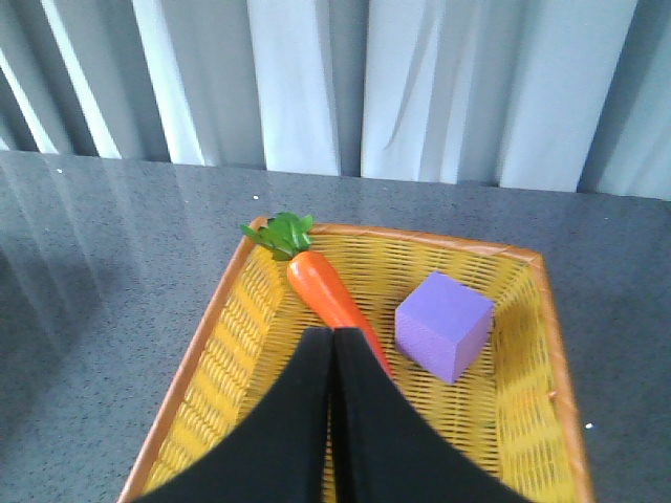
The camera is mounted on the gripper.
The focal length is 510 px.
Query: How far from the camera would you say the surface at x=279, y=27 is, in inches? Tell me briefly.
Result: Along the camera's viewing axis, the surface at x=279, y=27 is 22.3 in out.
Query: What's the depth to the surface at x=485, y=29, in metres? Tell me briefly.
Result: The z-distance from the camera to the surface at x=485, y=29 is 0.548 m.
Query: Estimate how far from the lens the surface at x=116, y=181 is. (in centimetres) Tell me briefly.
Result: From where the picture was taken, the surface at x=116, y=181 is about 68.9 cm away.
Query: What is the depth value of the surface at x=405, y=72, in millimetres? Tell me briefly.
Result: The surface at x=405, y=72 sits 575 mm from the camera.
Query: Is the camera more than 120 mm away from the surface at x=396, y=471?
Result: Nope.
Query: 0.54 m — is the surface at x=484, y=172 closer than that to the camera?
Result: Nope.
